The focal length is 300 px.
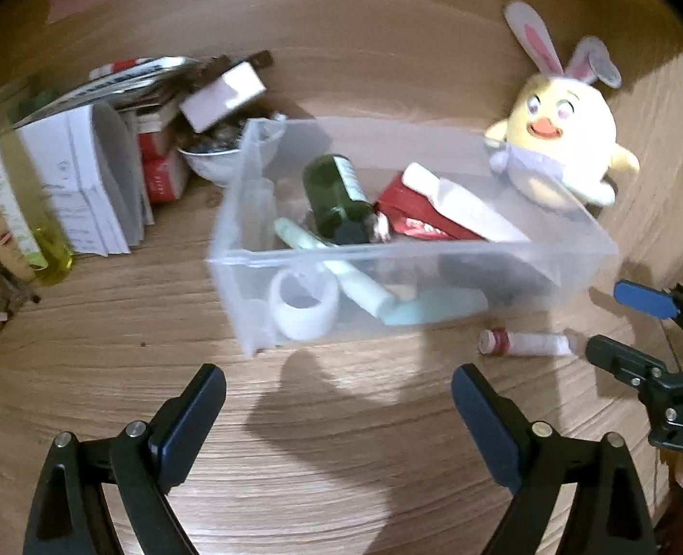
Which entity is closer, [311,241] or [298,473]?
[298,473]

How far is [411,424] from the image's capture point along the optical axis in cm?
13.8

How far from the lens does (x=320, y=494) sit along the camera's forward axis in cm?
11.1

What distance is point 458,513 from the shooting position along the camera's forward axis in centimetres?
10.3

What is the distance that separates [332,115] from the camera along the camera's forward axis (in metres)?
0.308

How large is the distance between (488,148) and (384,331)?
213 millimetres

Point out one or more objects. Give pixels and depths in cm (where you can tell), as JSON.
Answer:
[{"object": "small pink-capped tube", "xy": [525, 344], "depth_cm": 16.1}, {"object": "tape roll", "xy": [303, 304], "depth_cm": 13.2}, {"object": "green bottle", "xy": [335, 198], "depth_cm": 18.9}, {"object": "clear plastic bin", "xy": [576, 215]}, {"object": "white box", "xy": [224, 97], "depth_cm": 20.7}, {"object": "small bowl", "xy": [209, 160], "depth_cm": 22.0}]

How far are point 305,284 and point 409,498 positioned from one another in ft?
0.373

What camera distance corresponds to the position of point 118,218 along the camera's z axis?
0.177 meters

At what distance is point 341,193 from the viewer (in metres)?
0.189

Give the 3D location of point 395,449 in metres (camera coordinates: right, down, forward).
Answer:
(0.027, 0.085, 0.128)

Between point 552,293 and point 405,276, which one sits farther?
point 552,293

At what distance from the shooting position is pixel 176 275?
0.193m

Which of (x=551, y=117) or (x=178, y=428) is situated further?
(x=551, y=117)

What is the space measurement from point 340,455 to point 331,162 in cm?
18.4

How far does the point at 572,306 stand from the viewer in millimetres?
201

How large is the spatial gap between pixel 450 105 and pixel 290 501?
0.422 metres

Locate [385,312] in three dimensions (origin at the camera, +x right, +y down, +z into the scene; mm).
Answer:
(23, 18, 152)
